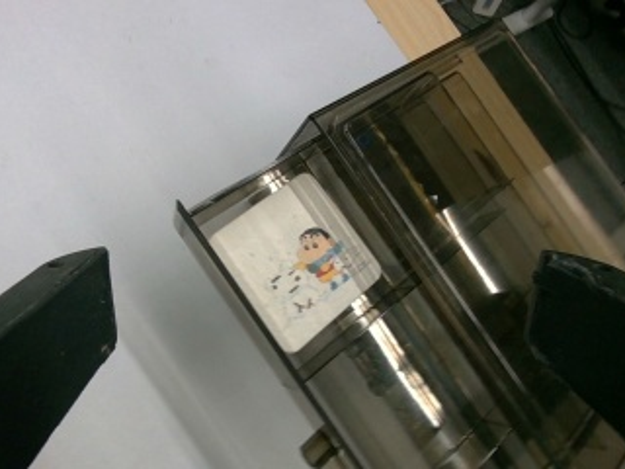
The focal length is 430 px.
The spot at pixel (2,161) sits 8.1 inches from the camera.
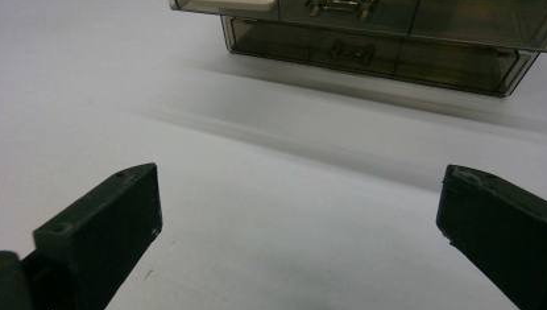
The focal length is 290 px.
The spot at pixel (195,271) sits 5.7 inches from the camera.
